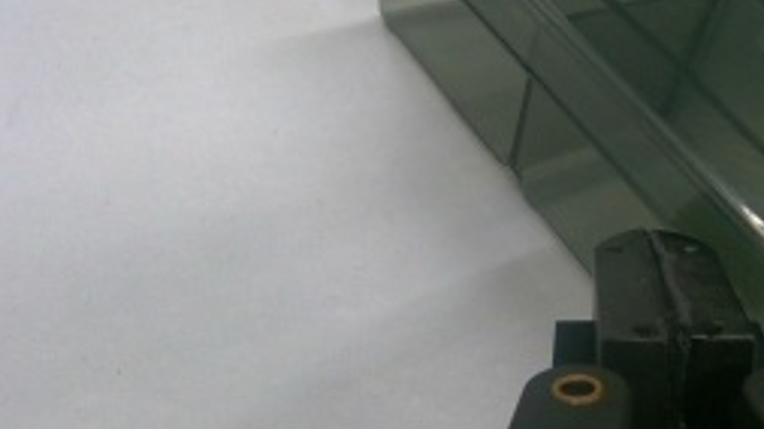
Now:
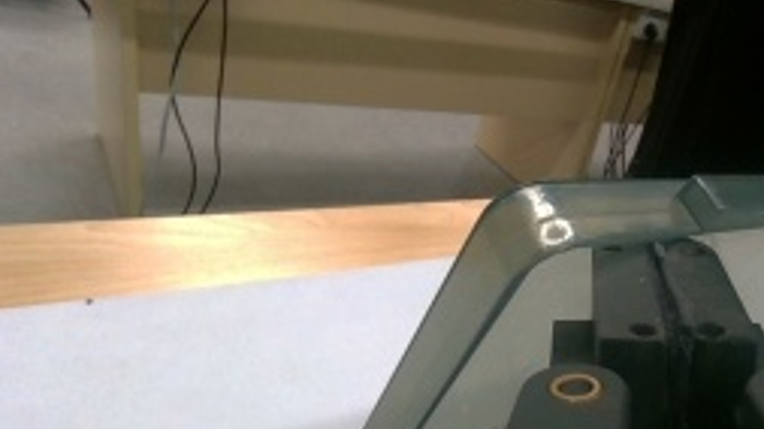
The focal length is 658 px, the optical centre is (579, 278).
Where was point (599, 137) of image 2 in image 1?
out of view
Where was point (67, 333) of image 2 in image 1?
out of view
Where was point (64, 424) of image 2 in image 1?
out of view
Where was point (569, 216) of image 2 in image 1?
moved
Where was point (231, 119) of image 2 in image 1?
out of view
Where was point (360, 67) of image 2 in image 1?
out of view
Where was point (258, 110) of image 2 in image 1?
out of view
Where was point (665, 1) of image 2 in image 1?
out of view
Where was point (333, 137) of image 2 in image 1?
out of view
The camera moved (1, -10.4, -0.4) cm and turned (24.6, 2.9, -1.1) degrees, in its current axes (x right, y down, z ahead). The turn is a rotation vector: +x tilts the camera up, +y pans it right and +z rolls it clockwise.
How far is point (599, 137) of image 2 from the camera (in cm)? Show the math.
Match in image 1: out of view, so can't triangulate
Estimated depth ≈ 201.0 cm
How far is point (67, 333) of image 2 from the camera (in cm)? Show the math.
Match in image 1: out of view, so can't triangulate
Estimated depth ≈ 25.8 cm
